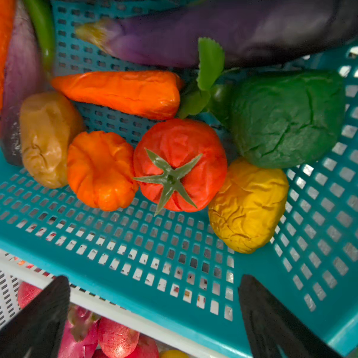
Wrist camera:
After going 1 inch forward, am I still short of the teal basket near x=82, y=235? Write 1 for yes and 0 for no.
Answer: 1
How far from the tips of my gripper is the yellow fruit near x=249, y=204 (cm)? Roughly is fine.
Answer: I estimate 9 centimetres.
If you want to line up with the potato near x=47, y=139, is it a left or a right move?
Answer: Left, no doubt.
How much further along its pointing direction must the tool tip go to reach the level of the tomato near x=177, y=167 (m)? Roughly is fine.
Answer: Around 0.07 metres forward.
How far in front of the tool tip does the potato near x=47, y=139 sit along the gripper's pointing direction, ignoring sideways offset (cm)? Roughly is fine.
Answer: 11 centimetres from the fingertips.
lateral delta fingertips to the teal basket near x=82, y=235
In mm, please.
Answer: It's 64 millimetres left.
